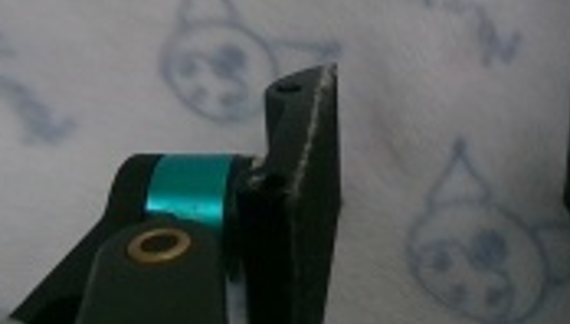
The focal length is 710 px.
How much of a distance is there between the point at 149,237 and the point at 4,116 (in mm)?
107

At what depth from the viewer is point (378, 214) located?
0.142m

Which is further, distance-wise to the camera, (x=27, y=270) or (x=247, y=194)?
(x=27, y=270)

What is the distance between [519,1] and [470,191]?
0.155 ft

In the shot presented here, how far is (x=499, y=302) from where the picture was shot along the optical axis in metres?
0.127

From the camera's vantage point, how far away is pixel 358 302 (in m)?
0.134

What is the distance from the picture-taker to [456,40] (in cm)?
15.3

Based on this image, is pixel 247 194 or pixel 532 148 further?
pixel 532 148

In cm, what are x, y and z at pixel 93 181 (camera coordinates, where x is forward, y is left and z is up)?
(15.5, 3.9, -0.4)

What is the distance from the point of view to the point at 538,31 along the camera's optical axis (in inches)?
5.97

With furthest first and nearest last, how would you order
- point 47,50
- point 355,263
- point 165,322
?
point 47,50 > point 355,263 > point 165,322

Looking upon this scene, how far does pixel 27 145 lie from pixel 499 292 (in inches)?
4.14

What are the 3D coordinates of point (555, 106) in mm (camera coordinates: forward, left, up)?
(142, -56, 11)

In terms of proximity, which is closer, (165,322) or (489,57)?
(165,322)

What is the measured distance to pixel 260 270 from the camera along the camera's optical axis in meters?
0.081

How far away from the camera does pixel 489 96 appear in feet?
0.482

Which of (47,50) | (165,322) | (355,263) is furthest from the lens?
(47,50)

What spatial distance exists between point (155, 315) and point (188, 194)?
0.025 metres

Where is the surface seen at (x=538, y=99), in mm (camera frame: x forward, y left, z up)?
(143, -53, 13)

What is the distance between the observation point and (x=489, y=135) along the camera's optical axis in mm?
143

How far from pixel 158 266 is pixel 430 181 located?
0.084 m

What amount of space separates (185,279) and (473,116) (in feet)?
0.306

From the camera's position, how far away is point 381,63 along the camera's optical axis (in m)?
0.157
